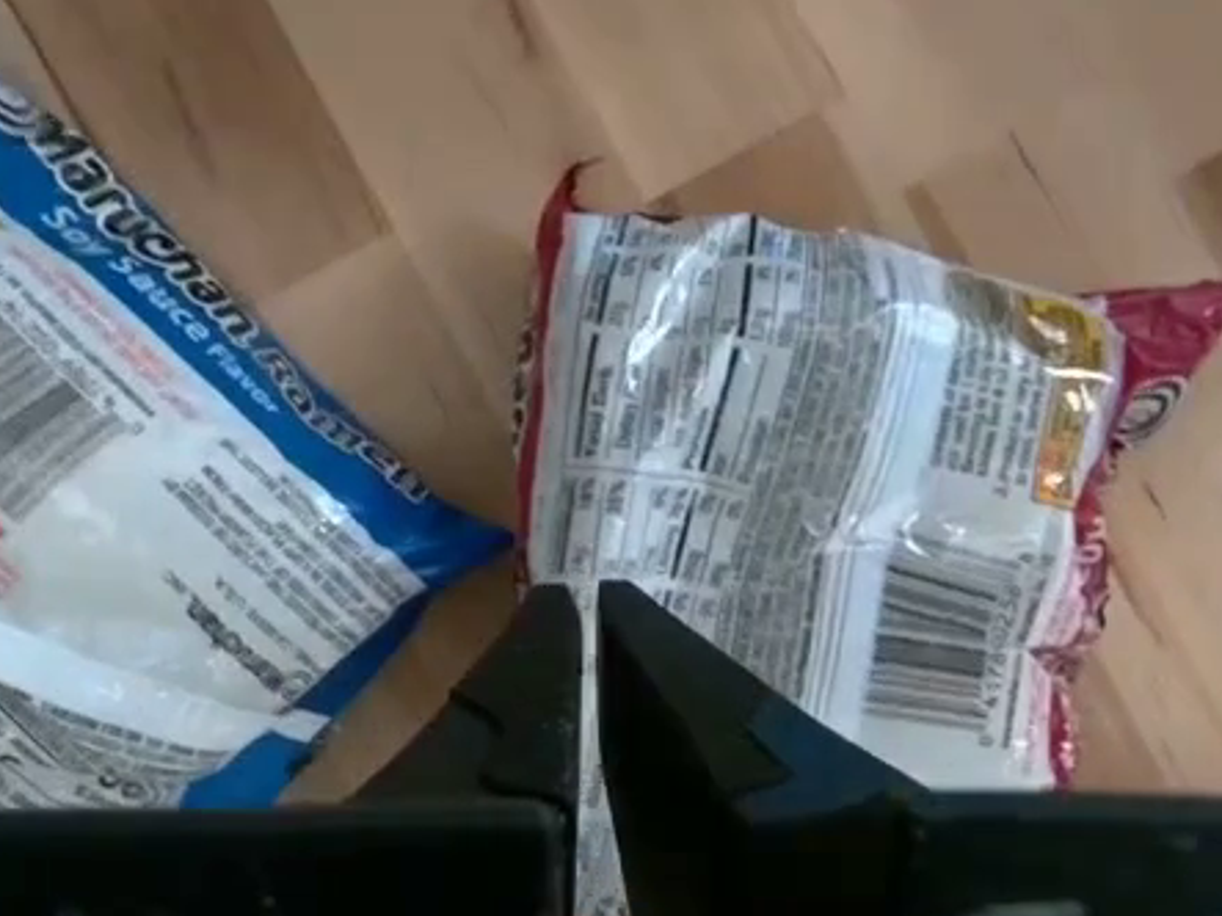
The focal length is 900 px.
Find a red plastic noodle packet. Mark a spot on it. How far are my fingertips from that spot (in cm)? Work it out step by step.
Where the fingertips would meet: pixel (592, 618), depth ~ 10.9 cm
Red plastic noodle packet: pixel (834, 415), depth ~ 12.8 cm
Ahead = object depth - fingertip depth = 12.8 - 10.9 = 1.9 cm
Right of the fingertips ~ 3.7 cm
Down from the fingertips ~ -2.6 cm
Total distance = sqrt(ahead**2 + right**2 + down**2) = sqrt(1.9**2 + 3.7**2 + (-2.6)**2) = 4.9 cm
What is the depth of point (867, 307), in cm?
12.9
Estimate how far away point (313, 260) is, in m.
0.17
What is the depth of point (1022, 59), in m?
0.17
